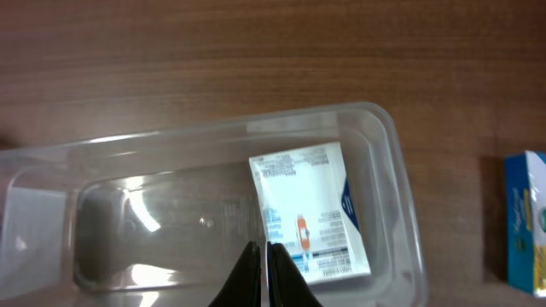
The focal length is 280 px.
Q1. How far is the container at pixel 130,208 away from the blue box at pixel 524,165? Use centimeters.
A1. approx. 36.2 cm

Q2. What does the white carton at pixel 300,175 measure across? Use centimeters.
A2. approx. 7.2 cm

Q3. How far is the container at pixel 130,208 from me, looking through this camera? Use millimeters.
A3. approx. 285 mm

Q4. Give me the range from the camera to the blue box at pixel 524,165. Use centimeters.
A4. approx. 22.5 cm

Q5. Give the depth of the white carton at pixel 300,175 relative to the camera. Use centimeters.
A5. approx. 23.1 cm

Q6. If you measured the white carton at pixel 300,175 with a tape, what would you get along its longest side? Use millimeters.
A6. approx. 105 mm

